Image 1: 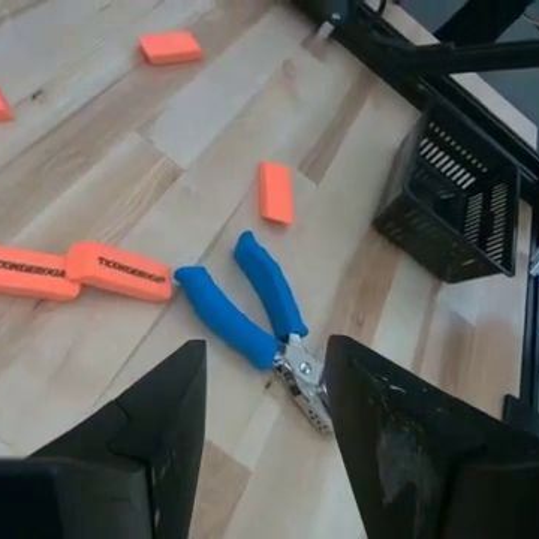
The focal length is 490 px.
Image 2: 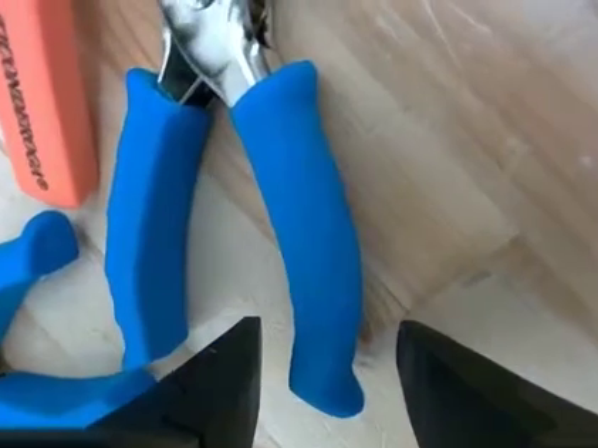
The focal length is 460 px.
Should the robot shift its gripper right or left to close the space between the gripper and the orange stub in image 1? left
